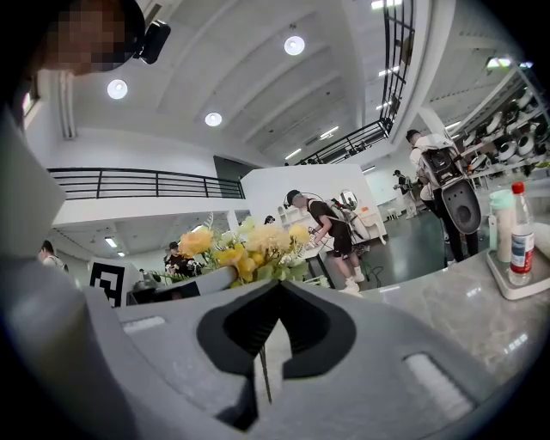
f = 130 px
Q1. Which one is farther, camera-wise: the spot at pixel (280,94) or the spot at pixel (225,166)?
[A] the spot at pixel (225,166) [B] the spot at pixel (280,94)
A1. [A]

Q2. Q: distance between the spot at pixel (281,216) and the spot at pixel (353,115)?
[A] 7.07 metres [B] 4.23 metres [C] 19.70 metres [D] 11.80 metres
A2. [A]

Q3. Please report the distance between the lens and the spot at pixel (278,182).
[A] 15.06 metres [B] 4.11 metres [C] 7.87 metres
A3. [B]

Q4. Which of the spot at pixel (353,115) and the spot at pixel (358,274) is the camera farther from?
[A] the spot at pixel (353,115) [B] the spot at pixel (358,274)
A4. [A]

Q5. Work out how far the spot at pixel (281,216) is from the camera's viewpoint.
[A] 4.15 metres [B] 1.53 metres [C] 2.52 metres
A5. [A]

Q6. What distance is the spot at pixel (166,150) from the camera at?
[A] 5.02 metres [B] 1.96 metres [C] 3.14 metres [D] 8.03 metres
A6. [C]

